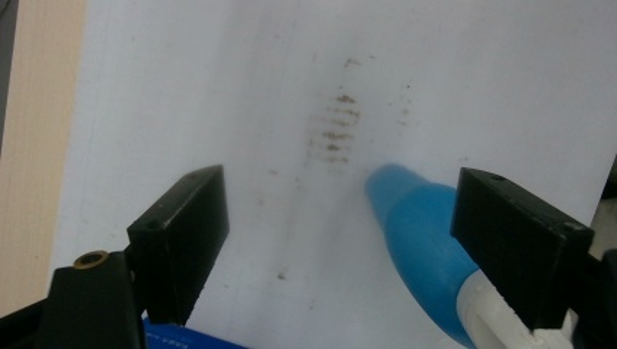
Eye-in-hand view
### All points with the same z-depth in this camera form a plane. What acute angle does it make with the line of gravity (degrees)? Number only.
82

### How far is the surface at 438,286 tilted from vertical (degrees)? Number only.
41

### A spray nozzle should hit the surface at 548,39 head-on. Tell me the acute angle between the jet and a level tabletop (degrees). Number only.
90

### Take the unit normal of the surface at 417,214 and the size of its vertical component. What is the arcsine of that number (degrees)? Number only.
36

